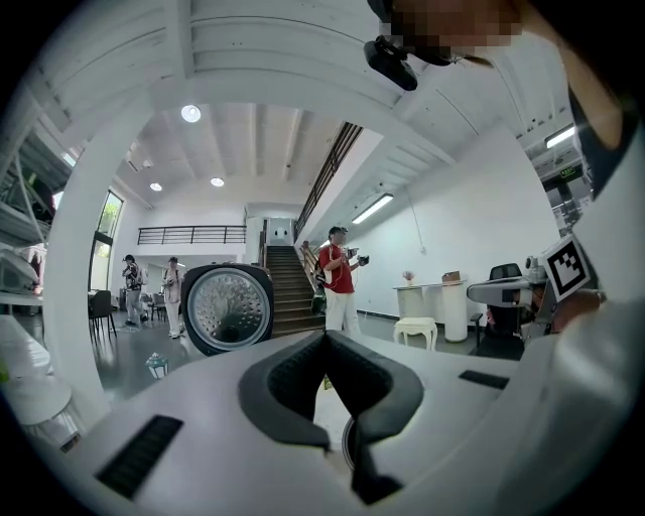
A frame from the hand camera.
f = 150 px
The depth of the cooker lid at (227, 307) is 37cm.
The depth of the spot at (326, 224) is 376cm.
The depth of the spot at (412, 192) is 242cm.
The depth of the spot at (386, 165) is 204cm.
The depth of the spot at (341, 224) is 428cm.
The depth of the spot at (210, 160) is 435cm.
